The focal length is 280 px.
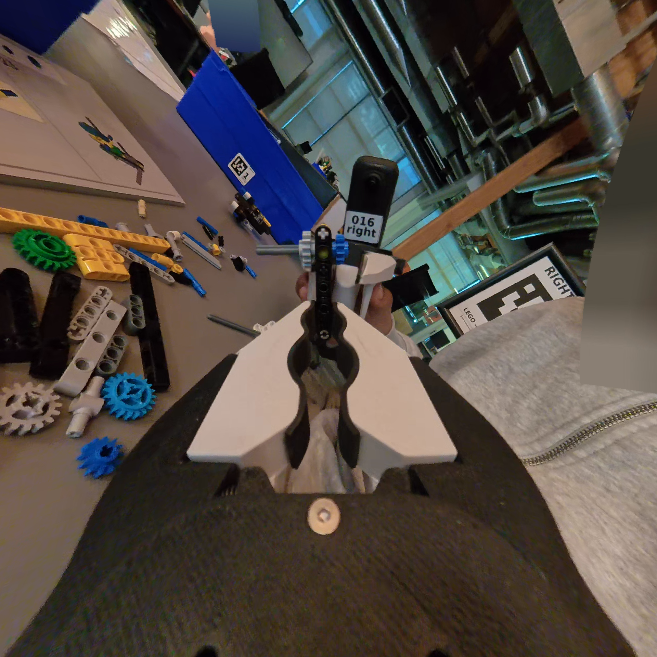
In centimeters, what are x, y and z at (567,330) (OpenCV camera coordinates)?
(22.3, 0.2, 25.7)

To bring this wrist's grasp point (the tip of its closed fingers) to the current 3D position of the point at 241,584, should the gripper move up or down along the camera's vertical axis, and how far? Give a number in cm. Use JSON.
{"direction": "down", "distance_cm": 5.4}

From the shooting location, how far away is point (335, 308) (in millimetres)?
126

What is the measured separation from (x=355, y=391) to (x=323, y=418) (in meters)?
0.205

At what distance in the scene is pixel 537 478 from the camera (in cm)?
17.6

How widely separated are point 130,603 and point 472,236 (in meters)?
5.771

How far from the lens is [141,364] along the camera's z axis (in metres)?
0.143

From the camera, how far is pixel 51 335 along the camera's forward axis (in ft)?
0.358

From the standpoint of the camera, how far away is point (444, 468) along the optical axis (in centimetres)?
6.2

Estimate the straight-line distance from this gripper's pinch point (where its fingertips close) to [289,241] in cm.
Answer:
40.1

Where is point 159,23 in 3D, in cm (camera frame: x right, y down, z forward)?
(-112.7, -203.4, 183.5)

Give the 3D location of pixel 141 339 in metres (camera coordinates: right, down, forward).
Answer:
(-0.101, 0.006, 0.149)

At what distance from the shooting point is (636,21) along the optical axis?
2.070m

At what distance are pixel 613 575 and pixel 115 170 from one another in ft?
1.276

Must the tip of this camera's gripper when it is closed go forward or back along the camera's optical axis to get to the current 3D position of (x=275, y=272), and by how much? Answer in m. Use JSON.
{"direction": "forward", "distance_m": 0.257}

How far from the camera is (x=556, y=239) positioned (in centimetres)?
333.9

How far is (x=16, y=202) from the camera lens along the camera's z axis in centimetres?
13.7

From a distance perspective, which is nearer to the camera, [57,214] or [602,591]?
[602,591]

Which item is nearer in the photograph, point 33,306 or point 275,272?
point 33,306

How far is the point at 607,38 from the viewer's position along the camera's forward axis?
1798 mm

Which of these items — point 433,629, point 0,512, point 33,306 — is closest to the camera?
point 433,629

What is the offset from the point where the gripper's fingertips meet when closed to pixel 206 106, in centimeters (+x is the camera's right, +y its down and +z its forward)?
(-19.3, -33.7, 28.4)

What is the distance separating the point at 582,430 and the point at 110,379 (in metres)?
0.278

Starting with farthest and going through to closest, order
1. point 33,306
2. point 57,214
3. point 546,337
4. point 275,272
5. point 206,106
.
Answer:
point 206,106, point 275,272, point 546,337, point 57,214, point 33,306

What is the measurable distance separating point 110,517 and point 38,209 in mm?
173

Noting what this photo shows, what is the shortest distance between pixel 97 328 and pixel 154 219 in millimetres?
141

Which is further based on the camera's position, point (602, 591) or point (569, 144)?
point (569, 144)
